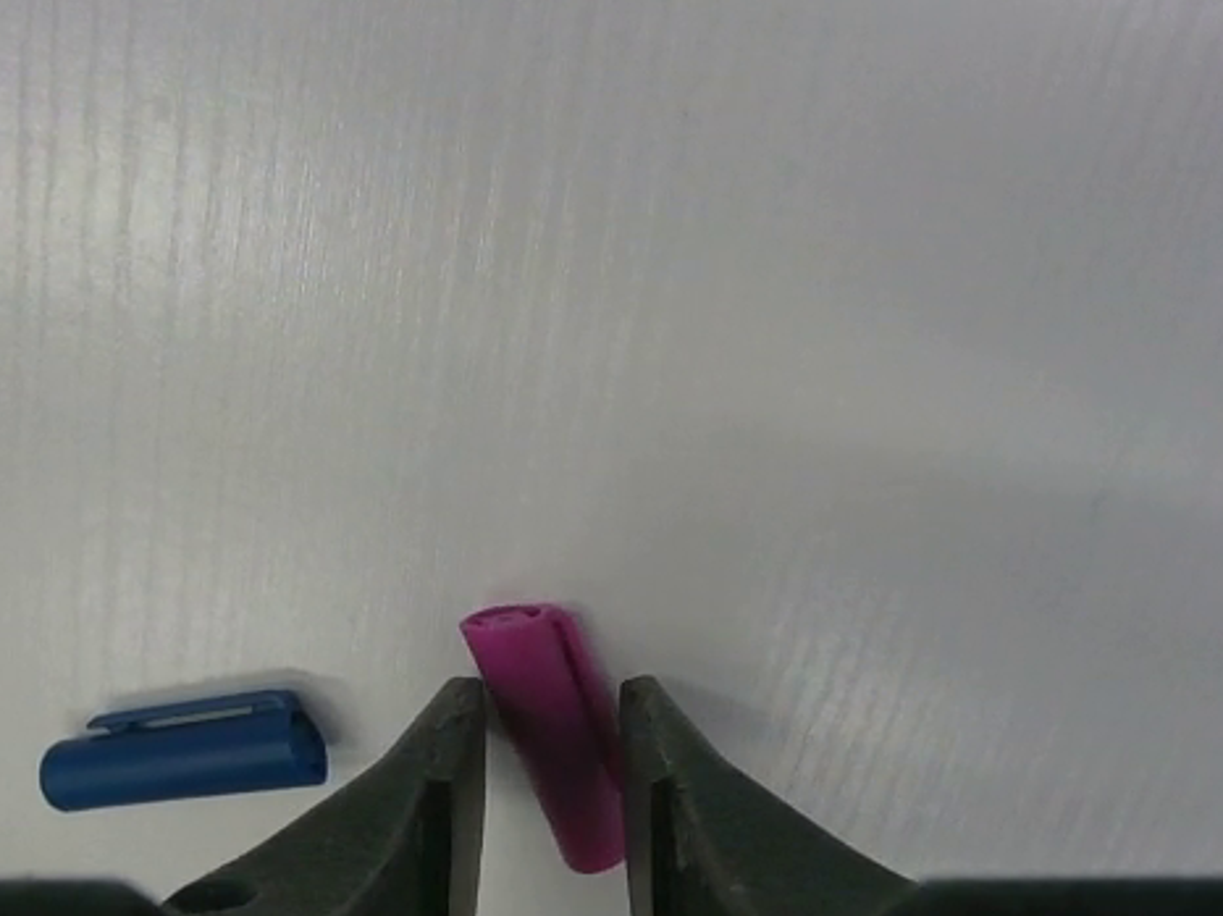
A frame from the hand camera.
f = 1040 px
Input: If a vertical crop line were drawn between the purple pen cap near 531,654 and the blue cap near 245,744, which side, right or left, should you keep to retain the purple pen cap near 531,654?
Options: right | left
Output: right
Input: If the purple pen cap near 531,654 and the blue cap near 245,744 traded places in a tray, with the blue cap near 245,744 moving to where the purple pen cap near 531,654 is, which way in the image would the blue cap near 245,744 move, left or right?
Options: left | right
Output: right
